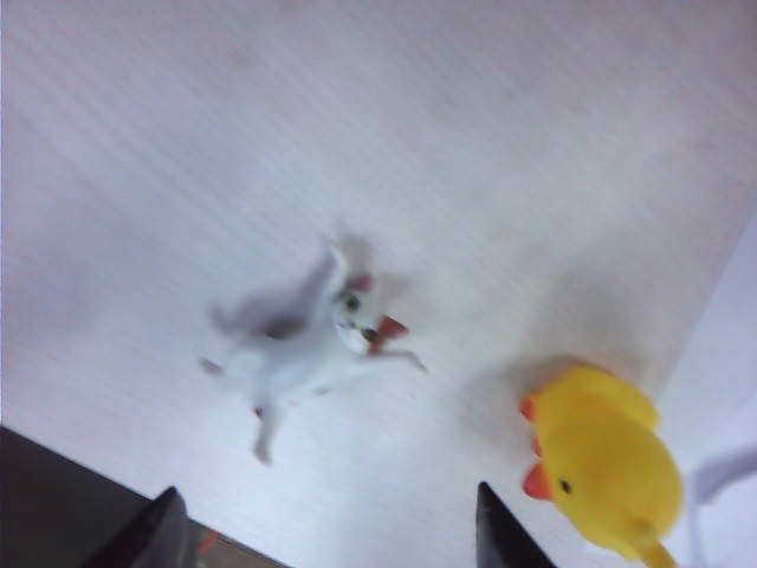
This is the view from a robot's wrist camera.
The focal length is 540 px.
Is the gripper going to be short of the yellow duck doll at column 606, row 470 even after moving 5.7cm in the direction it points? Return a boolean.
False
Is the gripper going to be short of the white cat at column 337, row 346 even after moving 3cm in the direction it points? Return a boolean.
True
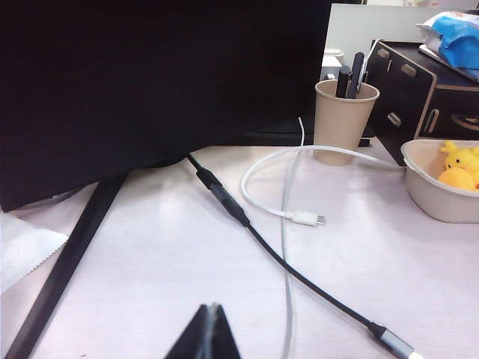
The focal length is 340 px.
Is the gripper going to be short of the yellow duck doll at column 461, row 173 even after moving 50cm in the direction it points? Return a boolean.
False
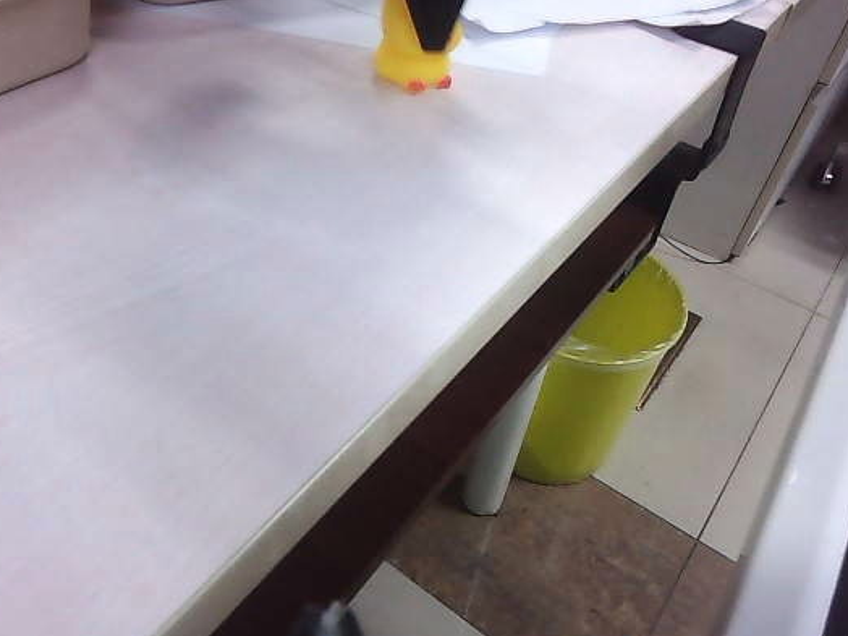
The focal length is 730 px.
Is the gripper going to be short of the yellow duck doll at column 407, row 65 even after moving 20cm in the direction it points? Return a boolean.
True
